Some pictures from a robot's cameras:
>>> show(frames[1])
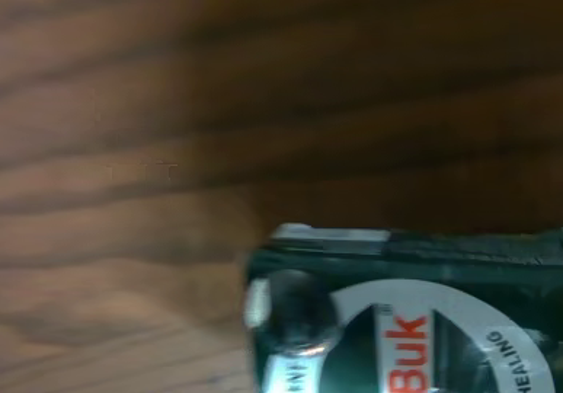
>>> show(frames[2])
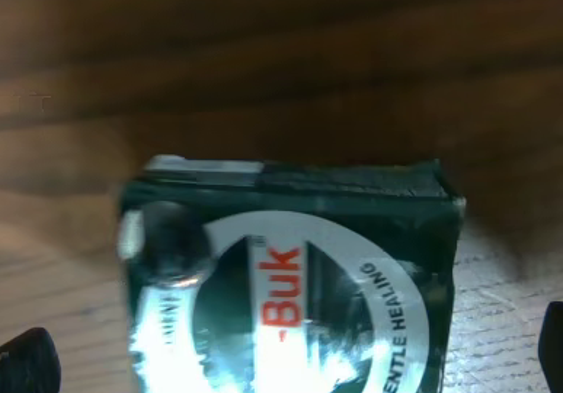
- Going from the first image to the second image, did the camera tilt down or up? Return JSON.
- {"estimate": "down"}
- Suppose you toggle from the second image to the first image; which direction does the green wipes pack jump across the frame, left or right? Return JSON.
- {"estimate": "right"}
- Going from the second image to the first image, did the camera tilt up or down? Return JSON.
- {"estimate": "up"}
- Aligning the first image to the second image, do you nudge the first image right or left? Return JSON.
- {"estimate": "left"}
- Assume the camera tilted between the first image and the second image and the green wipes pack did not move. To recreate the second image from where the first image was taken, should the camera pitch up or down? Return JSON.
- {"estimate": "down"}
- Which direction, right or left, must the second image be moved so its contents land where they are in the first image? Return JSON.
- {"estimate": "right"}
